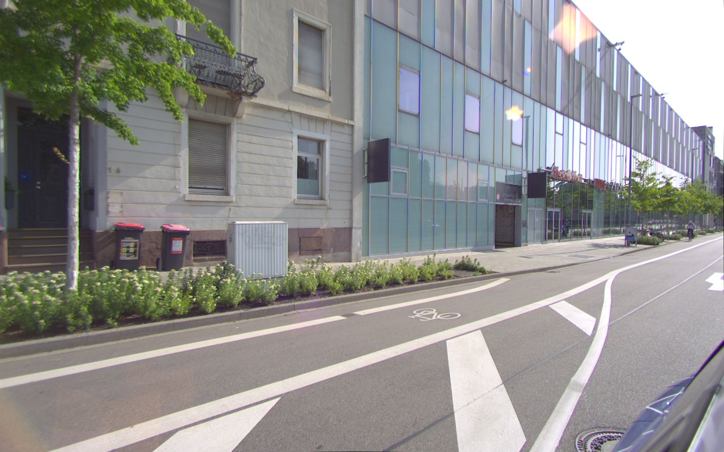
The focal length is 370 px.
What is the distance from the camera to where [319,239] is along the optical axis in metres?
12.7

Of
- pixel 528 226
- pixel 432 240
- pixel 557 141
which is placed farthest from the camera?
pixel 557 141

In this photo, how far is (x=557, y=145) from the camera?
26.3 m

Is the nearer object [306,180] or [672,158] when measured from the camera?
[306,180]

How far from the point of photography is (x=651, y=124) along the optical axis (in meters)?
44.6

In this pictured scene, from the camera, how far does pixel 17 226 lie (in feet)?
28.1

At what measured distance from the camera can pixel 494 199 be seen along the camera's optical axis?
68.0 feet

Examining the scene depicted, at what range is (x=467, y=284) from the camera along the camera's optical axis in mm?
9729

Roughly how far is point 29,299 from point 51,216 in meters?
5.67

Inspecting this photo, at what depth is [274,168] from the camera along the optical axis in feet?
37.9

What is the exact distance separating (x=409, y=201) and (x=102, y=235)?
1106 centimetres

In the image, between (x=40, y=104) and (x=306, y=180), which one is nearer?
(x=40, y=104)

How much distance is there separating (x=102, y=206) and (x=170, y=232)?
161 centimetres

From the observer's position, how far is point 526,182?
76.6 ft

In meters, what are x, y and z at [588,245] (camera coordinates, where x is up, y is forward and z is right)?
(-1.43, 23.34, 14.38)

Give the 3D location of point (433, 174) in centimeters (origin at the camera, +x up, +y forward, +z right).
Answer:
(210, 1718, 349)

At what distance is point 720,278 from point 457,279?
788 cm

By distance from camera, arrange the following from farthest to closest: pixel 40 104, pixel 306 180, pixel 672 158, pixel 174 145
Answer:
pixel 672 158, pixel 306 180, pixel 174 145, pixel 40 104

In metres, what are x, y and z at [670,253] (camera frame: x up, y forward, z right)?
(-1.65, 20.35, 17.04)

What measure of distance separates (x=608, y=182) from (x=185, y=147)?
3594 centimetres

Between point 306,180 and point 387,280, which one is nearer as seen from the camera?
point 387,280

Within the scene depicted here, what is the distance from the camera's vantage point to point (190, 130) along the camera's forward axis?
398 inches

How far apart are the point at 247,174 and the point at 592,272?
11.5 meters
